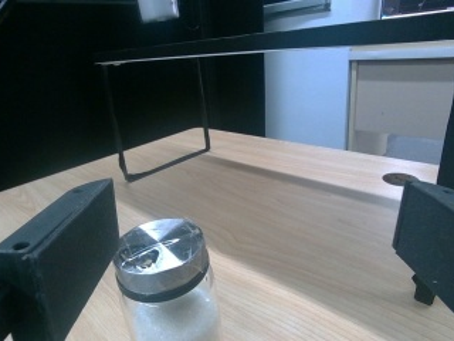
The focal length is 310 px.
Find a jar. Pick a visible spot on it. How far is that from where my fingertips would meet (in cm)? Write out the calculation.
Where the fingertips would meet: pixel (252, 188), depth ~ 11.2 cm
Jar: pixel (166, 279), depth ~ 19.4 cm
Forward = object depth - fingertip depth = 19.4 - 11.2 = 8.2 cm
Right of the fingertips ~ -4.8 cm
Down from the fingertips ~ 6.2 cm
Straight-line distance = sqrt(forward**2 + right**2 + down**2) = sqrt(8.2**2 + (-4.8)**2 + 6.2**2) = 11.3 cm
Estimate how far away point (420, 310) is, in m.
0.29
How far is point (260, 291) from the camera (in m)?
0.33
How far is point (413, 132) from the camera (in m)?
1.63
